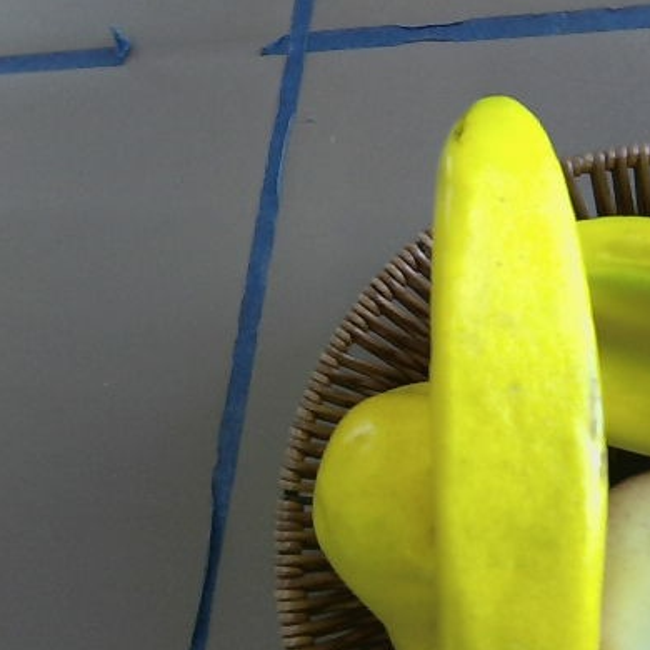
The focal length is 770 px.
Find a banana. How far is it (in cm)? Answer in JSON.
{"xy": [520, 454], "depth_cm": 16.1}
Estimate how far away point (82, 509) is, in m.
0.318
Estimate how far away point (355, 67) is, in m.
0.328
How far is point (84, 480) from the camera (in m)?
0.320
